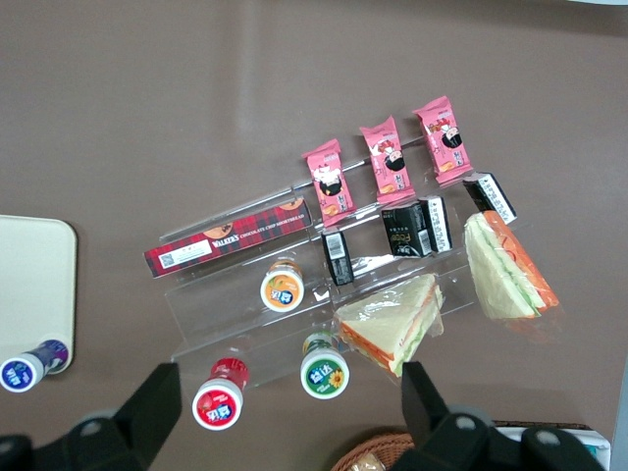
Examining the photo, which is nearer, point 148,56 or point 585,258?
point 148,56

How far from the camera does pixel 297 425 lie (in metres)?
0.673

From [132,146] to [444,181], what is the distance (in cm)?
50.6

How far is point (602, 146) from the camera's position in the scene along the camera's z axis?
0.641 metres

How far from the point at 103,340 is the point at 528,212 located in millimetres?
768

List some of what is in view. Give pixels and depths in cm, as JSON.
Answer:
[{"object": "sandwich", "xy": [392, 324], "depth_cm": 42.6}]

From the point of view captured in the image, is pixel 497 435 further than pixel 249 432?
No

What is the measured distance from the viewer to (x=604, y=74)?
0.630 meters

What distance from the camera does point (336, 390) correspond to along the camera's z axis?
43.0cm

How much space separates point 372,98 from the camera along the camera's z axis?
0.623m

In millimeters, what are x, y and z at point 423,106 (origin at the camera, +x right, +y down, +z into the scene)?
(175, -216, 627)

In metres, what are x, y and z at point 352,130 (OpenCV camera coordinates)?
(0.057, -0.174, 0.627)

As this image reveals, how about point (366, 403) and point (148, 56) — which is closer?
point (148, 56)

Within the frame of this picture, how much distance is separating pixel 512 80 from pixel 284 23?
1.281 feet

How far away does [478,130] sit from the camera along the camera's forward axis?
24.92 inches

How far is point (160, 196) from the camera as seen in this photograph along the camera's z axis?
629 millimetres

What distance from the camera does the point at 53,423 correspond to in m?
0.661

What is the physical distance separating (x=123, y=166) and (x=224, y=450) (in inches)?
20.79
